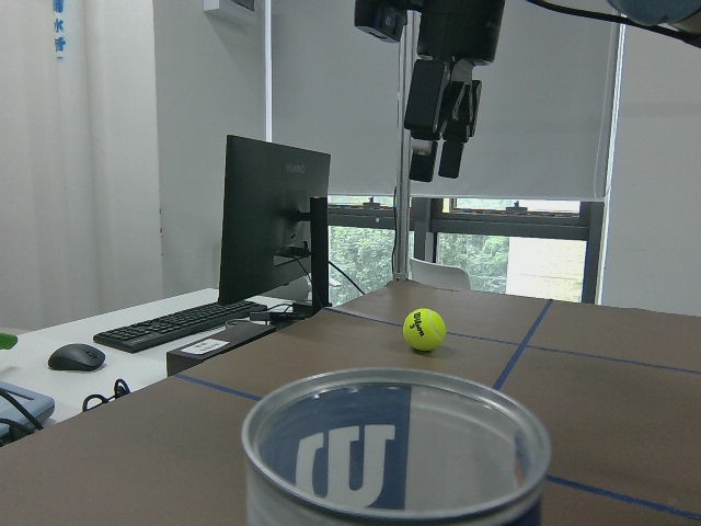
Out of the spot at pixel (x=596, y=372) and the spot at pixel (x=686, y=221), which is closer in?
The spot at pixel (x=596, y=372)

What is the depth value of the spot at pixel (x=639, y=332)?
0.96 m

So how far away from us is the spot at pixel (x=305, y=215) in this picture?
1.21 m

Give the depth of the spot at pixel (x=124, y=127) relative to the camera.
2.22 m

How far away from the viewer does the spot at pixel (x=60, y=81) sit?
2.15 m

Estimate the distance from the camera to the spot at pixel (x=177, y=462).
0.49 m

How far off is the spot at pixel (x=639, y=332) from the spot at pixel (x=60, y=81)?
2.33 m

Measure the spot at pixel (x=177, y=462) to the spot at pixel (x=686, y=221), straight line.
2.26 m

